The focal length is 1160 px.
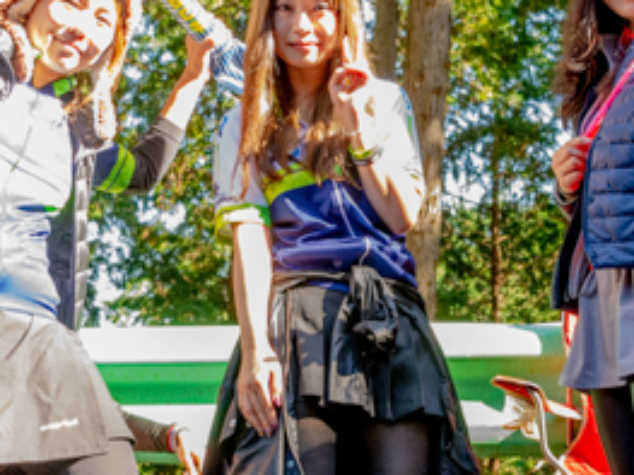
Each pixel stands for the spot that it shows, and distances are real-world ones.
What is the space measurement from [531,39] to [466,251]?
9.25 ft

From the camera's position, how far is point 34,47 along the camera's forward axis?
283 centimetres

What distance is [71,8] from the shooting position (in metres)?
2.81

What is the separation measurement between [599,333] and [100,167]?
4.30 ft

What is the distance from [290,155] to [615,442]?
106cm

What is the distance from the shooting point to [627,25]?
2952mm

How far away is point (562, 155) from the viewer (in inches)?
112

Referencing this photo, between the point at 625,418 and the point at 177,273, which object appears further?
the point at 177,273

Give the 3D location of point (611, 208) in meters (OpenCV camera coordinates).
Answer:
(0.70, -0.07, 2.68)

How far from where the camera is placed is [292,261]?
2852 mm

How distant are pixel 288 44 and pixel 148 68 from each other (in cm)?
1053

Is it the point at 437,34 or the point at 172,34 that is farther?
the point at 172,34

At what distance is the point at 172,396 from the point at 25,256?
2176mm

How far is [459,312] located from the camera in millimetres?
14142

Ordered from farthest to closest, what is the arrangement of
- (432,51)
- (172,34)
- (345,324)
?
(172,34)
(432,51)
(345,324)

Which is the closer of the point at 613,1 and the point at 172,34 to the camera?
the point at 613,1

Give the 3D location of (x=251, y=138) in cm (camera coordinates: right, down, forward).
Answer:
(-15, -24, 285)

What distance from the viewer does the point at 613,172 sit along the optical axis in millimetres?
2690

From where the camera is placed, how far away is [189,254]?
1363cm

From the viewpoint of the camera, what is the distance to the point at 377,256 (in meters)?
2.87

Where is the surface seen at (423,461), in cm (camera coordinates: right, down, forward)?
(26, 54, 278)

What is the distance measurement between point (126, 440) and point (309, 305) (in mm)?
519

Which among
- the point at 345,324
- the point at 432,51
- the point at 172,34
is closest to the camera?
the point at 345,324
